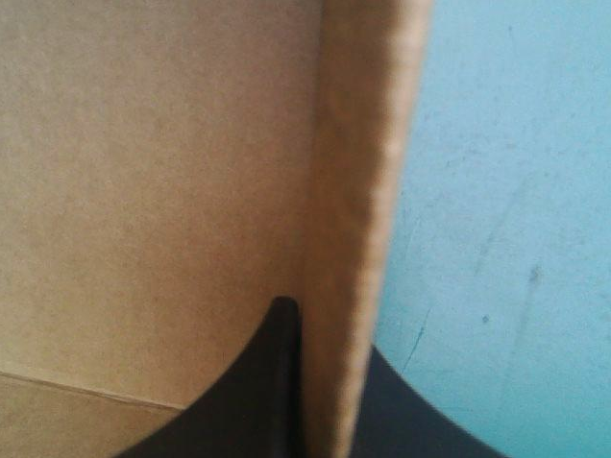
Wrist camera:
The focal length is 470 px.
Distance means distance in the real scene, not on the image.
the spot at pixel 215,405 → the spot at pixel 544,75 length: 0.28 meters.
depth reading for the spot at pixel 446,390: 0.28 meters.
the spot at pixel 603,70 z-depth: 0.28 meters.
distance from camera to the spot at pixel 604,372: 0.28 meters.
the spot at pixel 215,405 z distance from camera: 0.07 meters.
